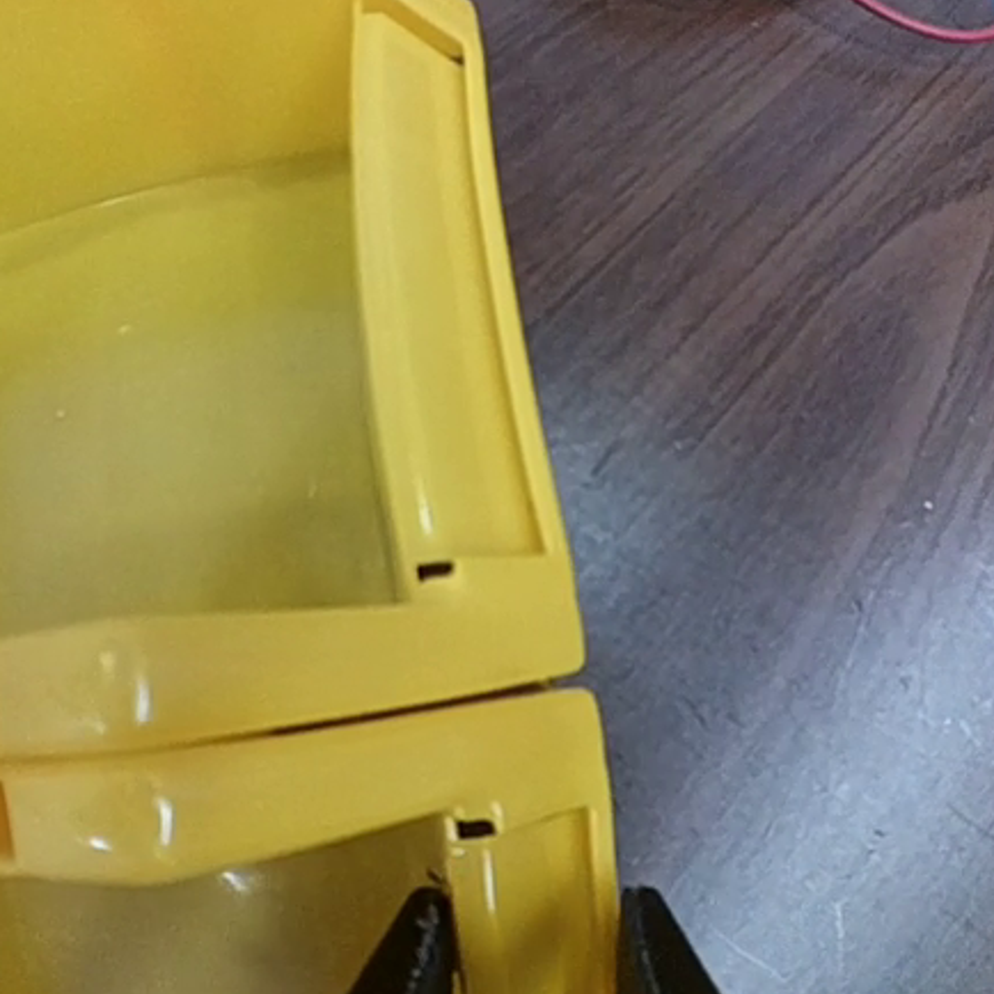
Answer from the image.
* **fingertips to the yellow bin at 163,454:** 4.1 in
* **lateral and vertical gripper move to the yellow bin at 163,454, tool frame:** left by 2.7 in; up by 1.7 in
